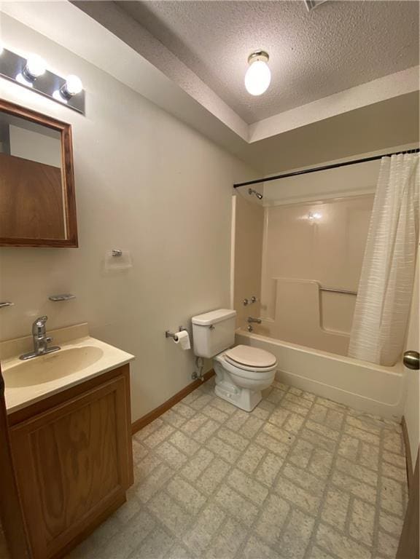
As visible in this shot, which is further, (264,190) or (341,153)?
(264,190)

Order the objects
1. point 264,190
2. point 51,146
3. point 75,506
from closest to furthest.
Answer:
1. point 75,506
2. point 51,146
3. point 264,190

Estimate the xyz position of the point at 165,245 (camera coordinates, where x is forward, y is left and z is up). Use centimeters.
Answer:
(172, 34, 26)

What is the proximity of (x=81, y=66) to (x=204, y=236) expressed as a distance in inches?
51.4

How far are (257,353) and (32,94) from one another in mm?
2142

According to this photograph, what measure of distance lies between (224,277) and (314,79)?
169cm

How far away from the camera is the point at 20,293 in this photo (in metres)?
1.07

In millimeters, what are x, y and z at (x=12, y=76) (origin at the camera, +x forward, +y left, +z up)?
(988, 859, 888)

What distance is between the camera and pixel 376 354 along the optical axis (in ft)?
5.99

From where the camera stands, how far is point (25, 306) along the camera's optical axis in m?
1.09

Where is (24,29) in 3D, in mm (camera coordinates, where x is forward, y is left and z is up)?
(1031, 844, 1139)

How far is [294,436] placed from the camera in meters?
1.58

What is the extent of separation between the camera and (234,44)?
1.30 m

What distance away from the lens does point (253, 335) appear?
242 cm

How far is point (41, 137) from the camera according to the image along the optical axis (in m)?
1.08

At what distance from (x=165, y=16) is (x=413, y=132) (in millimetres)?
2062

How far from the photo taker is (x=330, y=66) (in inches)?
56.7

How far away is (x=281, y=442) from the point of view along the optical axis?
153 centimetres

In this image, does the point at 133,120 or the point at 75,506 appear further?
the point at 133,120

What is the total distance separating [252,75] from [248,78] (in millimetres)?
30

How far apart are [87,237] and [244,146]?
1.68 m

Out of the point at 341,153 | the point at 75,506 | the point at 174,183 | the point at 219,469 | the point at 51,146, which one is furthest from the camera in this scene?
the point at 341,153

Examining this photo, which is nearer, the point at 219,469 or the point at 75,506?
the point at 75,506
